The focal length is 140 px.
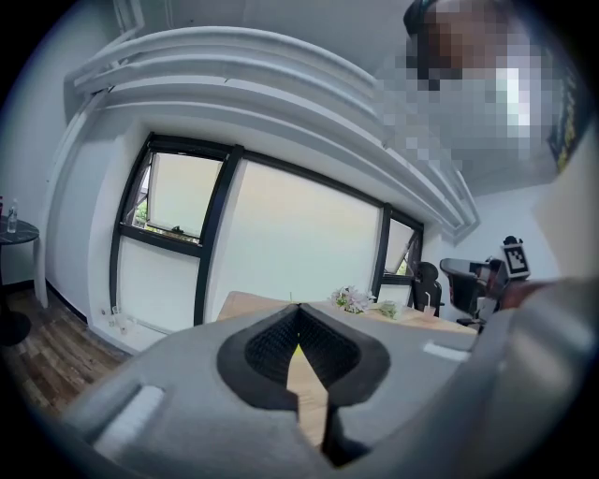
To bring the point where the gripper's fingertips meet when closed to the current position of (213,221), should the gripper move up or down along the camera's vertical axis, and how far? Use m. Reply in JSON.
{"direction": "up", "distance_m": 0.174}

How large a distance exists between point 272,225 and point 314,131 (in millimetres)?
840

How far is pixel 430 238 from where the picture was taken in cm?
164.4

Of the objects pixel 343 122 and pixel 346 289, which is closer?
pixel 346 289

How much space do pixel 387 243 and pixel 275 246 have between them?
4.083 ft

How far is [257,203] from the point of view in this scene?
44.89 inches

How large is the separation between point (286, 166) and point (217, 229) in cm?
78.0

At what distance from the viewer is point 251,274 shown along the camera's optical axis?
3.649 ft

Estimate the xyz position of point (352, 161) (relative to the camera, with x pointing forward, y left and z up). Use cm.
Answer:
(103.9, -42.8, 62.7)

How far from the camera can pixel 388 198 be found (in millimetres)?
1384

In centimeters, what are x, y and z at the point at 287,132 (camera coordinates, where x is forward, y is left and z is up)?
(87.4, 8.7, 75.6)

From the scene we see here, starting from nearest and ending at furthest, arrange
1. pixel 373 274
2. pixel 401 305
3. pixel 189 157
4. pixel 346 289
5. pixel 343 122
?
pixel 346 289
pixel 401 305
pixel 343 122
pixel 189 157
pixel 373 274

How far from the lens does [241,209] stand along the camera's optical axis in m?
1.097

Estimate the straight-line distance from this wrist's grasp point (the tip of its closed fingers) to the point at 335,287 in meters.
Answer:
1.364

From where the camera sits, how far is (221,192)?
0.948 metres

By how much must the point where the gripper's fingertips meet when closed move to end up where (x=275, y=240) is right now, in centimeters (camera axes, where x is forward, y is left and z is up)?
(107.1, 21.3, 2.8)

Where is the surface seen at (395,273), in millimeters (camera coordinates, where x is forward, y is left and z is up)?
(1794, -1379, -519)

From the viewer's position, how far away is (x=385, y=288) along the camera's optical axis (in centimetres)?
155.6

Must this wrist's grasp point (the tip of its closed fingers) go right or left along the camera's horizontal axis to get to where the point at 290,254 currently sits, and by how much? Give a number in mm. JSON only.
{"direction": "left", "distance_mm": 90}

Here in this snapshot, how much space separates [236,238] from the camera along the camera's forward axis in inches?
42.61

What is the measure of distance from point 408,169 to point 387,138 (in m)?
0.506

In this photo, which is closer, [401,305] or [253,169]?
[401,305]

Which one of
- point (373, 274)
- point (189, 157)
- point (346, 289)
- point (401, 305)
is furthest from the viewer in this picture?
point (373, 274)

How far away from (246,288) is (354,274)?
42.10 inches

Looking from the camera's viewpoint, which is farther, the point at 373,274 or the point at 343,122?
the point at 373,274

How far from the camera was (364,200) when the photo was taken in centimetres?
145.7

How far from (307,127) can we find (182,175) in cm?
111.4
